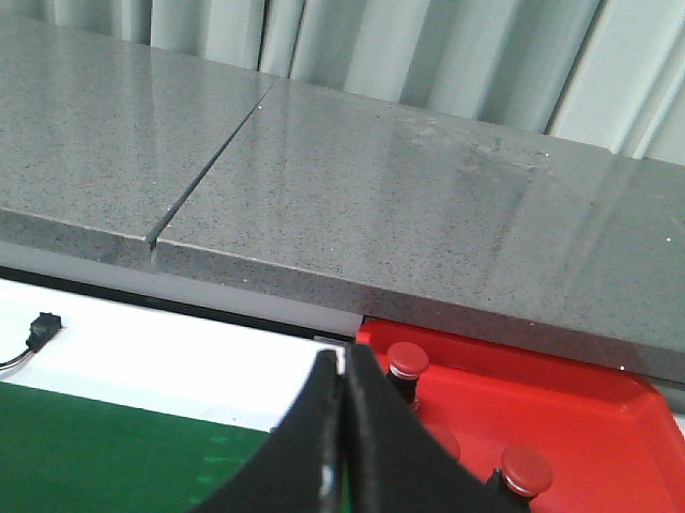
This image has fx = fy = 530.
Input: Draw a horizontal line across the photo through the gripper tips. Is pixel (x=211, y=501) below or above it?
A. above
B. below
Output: B
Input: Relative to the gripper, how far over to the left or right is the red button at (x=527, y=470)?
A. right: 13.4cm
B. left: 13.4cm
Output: A
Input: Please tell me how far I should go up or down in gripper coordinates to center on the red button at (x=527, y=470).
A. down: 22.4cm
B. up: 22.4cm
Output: A
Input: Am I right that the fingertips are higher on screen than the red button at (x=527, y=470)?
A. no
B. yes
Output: B
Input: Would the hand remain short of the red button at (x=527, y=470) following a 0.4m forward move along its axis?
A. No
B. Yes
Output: A
